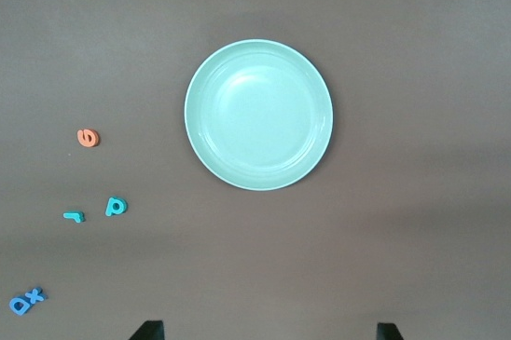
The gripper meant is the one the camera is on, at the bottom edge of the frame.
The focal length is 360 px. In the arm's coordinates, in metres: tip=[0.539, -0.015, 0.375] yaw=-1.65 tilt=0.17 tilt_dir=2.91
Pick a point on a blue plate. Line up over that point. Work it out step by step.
Blue plate: pixel (259, 110)
Where the gripper would land: (293, 170)
Offset right in the picture ≈ -0.046 m
Offset up in the picture ≈ 0.084 m
Picture right, in the arm's axes = (cos(yaw), sin(yaw)) = (cos(-1.65), sin(-1.65)) = (-0.079, -0.997)
Picture up, in the arm's axes = (-sin(yaw), cos(yaw)) = (0.997, -0.079)
Move = offset right × picture right + offset up × picture up = -0.046 × (-0.079, -0.997) + 0.084 × (0.997, -0.079) = (0.087, 0.039) m
New position = tip + move = (0.539, -0.015) + (0.087, 0.039) = (0.626, 0.024) m
Length of the move = √(0.087² + 0.039²) = 0.095 m
Lined up before the move (within 0.02 m)? 0.095 ≥ 0.02, so no
